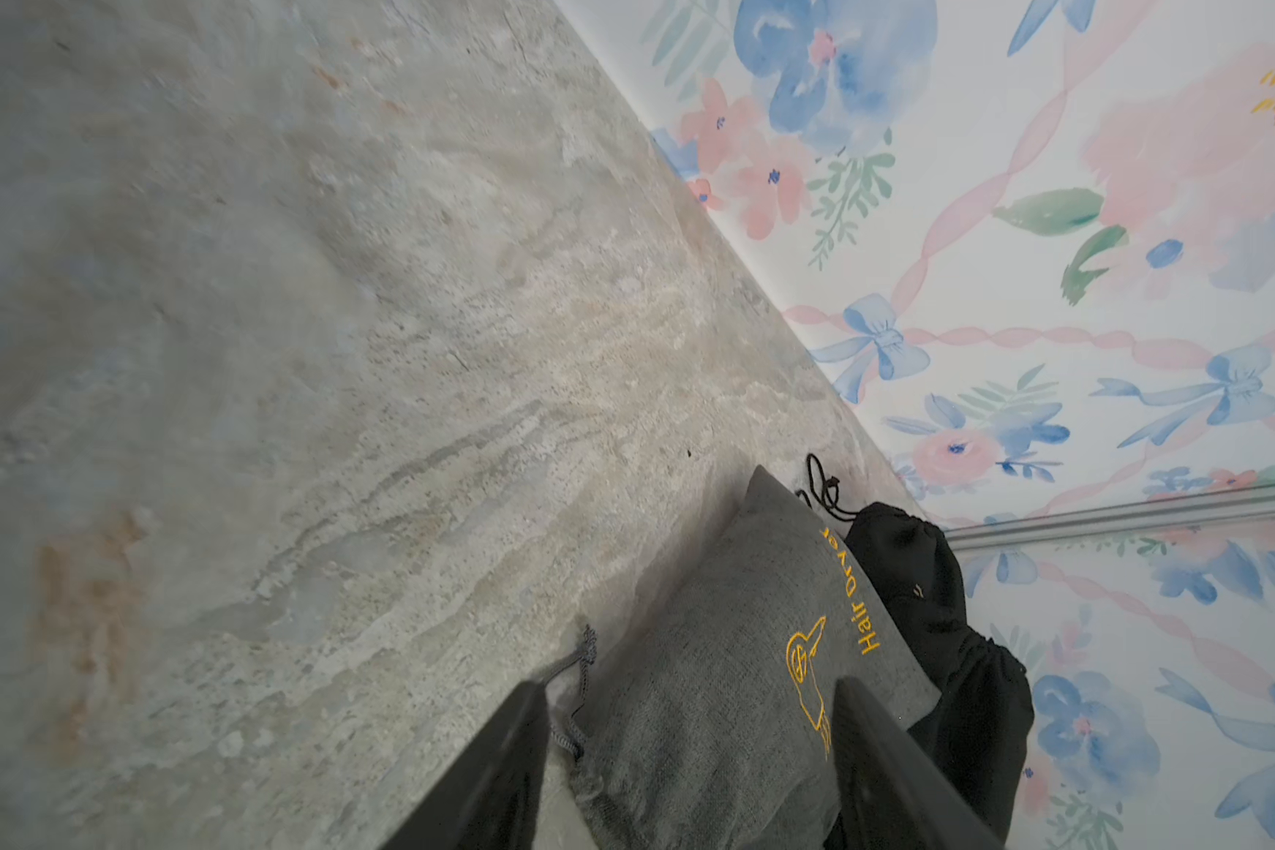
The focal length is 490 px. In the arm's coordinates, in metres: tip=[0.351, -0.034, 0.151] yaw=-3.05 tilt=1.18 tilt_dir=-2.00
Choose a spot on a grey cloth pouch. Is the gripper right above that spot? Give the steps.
Grey cloth pouch: pixel (704, 766)
Spot straight below the gripper: (389, 690)
Error right in the image ≈ 0.118 m
Error up in the image ≈ -0.029 m
Image right, in the arm's axes = (cos(yaw), sin(yaw)) = (cos(-3.05), sin(-3.05)) = (-0.996, -0.091)
Image up, in the arm's axes = (-sin(yaw), cos(yaw)) = (0.091, -0.996)
Move = error right * image right + error up * image up = 0.118 * (-0.996, -0.091) + (-0.029) * (0.091, -0.996) = (-0.120, 0.018) m
New position = tip + move = (0.351, -0.034) + (-0.120, 0.018) = (0.231, -0.016) m
Length of the move = sqrt((-0.120)^2 + 0.018^2) = 0.121 m
Lined up (within 0.02 m)? 0.121 >= 0.02, so no
